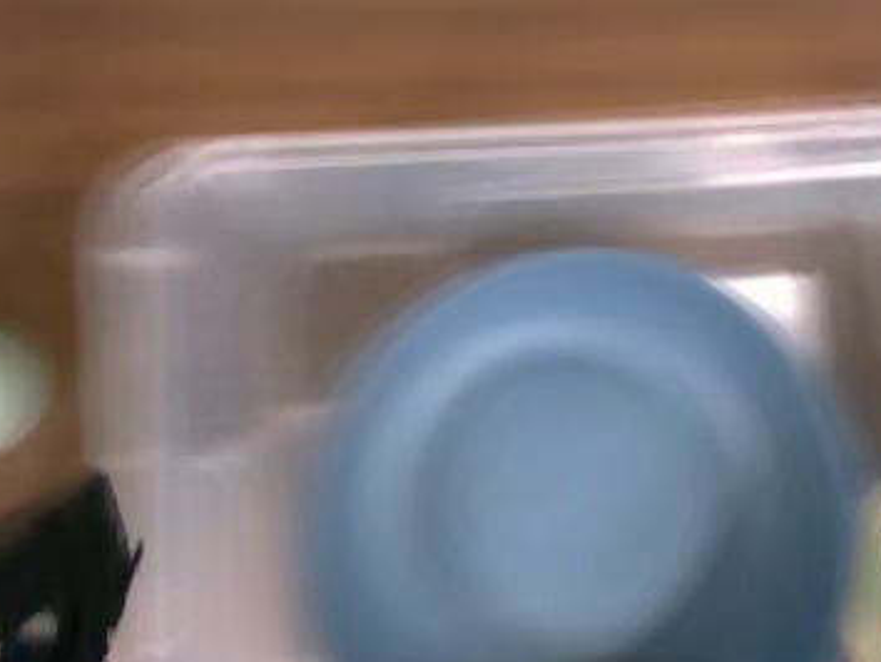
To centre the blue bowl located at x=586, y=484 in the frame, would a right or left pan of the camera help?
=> right
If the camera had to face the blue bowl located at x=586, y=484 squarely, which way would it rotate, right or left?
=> right
